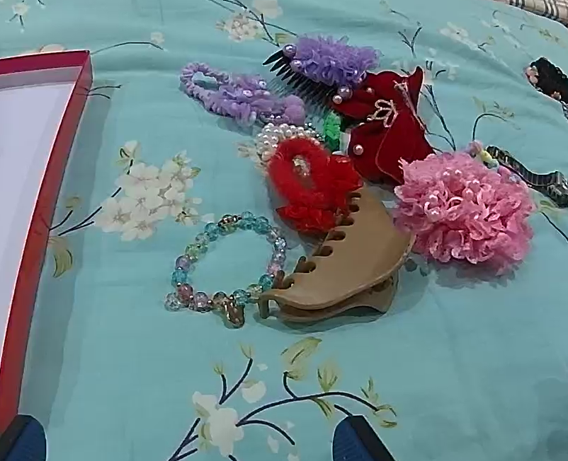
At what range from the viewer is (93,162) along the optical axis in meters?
0.265

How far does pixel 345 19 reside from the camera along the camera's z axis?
0.423m

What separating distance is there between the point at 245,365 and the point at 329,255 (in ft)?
0.246

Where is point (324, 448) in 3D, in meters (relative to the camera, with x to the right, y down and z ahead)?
(0.021, 0.093, 0.173)

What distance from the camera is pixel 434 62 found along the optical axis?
41.0cm

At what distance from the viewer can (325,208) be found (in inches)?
10.07

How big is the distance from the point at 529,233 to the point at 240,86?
8.97 inches

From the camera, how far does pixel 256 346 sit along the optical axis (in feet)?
0.670

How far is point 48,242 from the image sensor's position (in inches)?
8.71

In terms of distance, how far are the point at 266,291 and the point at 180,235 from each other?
0.063 metres

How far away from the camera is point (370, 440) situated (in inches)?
3.90

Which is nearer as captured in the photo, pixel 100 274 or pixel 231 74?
pixel 100 274

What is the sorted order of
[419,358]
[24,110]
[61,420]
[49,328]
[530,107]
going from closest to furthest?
[61,420]
[49,328]
[419,358]
[24,110]
[530,107]

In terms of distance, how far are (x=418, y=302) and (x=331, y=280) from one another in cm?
5.8

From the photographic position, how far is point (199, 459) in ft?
0.521

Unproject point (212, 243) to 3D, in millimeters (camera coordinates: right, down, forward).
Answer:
(-40, 7, 244)

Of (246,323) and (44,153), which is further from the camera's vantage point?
(44,153)

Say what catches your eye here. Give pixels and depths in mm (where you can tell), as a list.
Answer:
- beaded bracelet (226,271)
- red tray (38,237): 203 mm
